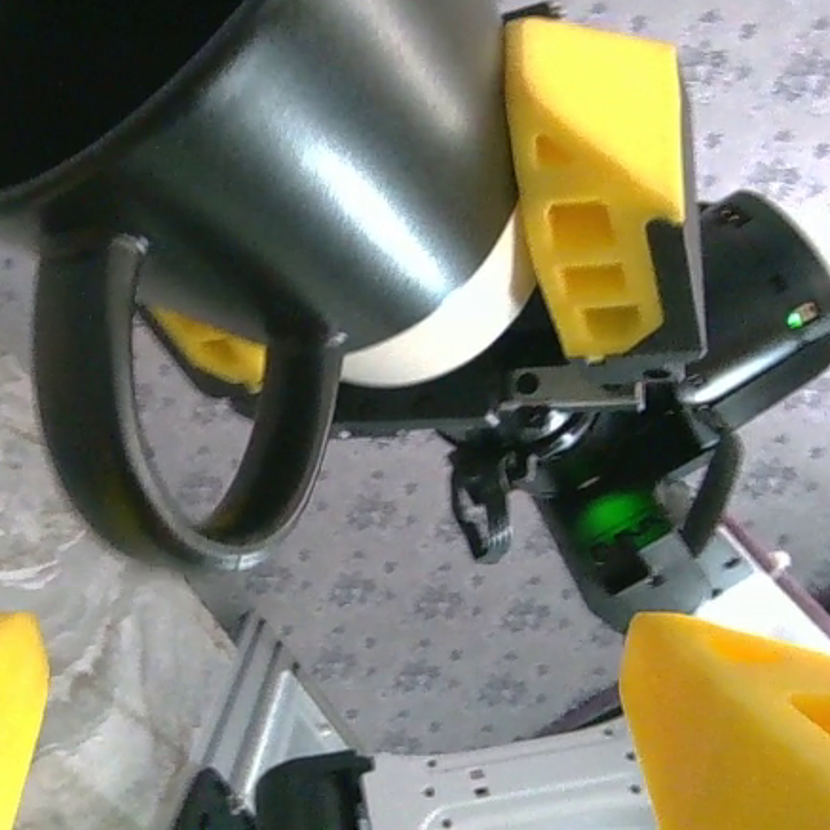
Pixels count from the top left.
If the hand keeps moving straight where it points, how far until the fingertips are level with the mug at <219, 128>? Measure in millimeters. Approximately 10 millimeters.
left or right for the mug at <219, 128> Left.
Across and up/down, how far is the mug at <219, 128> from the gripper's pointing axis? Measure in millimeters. 12 millimeters left; 62 millimeters up.
